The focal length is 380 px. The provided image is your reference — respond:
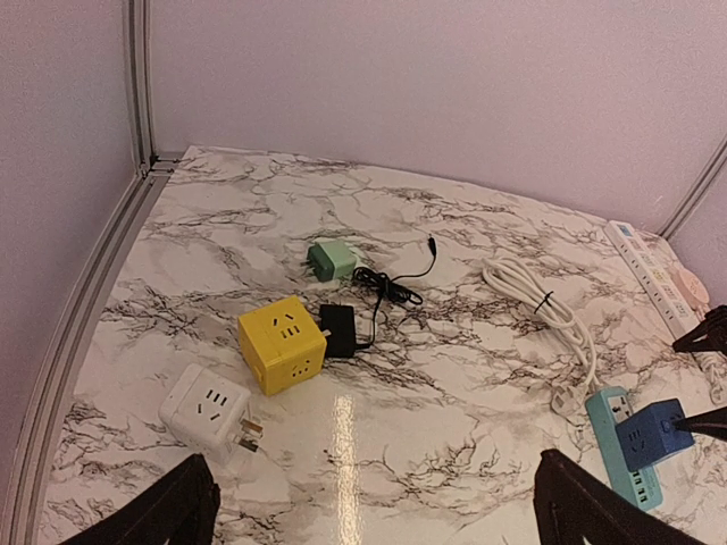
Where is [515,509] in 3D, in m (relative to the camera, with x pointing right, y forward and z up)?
(0.138, 0.304, -0.218)

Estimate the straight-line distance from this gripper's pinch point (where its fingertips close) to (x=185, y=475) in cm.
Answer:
4.9

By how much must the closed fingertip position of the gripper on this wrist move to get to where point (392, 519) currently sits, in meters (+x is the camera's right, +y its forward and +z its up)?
(0.017, 0.189, -0.150)

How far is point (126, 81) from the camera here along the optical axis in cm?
44.1

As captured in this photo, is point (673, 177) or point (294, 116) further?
point (673, 177)

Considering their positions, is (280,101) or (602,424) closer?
(602,424)

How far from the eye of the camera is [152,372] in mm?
318

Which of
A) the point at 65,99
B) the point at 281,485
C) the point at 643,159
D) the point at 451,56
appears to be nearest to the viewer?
the point at 281,485

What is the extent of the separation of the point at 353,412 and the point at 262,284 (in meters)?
0.176

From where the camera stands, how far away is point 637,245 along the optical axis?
653 mm

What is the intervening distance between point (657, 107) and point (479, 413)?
2.268 feet

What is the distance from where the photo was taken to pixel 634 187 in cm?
71.0

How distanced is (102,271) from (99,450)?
23.2cm

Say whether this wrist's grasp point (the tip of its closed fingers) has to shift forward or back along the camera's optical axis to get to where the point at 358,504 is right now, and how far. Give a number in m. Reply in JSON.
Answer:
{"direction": "forward", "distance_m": 0.193}

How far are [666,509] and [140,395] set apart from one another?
0.602 meters

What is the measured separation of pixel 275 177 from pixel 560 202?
0.573 meters

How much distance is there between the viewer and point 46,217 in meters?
0.315

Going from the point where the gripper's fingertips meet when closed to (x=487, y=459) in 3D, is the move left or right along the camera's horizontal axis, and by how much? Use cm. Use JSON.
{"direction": "right", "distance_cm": 11.4}

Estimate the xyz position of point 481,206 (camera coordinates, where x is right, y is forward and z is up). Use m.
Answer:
(0.191, 0.639, 0.128)

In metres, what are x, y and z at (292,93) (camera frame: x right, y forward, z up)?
(-0.121, 0.539, 0.289)

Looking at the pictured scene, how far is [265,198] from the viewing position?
522 millimetres

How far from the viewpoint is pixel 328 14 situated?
0.453m

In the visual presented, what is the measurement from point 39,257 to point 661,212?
3.925ft

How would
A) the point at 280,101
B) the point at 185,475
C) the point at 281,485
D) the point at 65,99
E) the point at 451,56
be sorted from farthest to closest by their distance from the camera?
the point at 280,101
the point at 451,56
the point at 65,99
the point at 281,485
the point at 185,475

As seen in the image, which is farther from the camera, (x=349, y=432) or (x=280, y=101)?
(x=280, y=101)

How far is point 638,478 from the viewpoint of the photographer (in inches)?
12.29

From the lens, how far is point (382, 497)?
0.962ft
